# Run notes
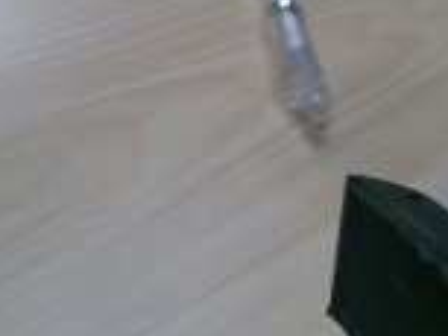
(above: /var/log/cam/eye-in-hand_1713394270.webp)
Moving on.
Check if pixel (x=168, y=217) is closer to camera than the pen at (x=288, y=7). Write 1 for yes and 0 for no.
1
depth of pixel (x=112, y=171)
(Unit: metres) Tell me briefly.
About 0.197 m.
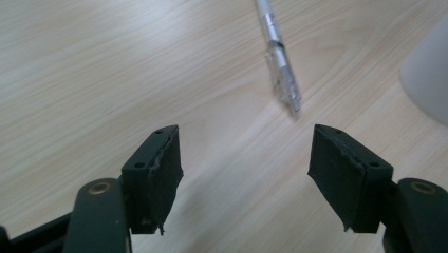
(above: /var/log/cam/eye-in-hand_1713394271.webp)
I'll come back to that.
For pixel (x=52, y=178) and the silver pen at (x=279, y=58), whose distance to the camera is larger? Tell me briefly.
Looks like the silver pen at (x=279, y=58).
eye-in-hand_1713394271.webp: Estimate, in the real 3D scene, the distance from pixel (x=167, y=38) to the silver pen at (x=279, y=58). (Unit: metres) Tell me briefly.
Close to 0.095 m.
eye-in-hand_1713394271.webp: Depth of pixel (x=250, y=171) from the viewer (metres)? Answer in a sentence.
That's 0.140 m.
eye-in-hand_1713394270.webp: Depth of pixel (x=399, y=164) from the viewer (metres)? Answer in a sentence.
It's 0.234 m away.
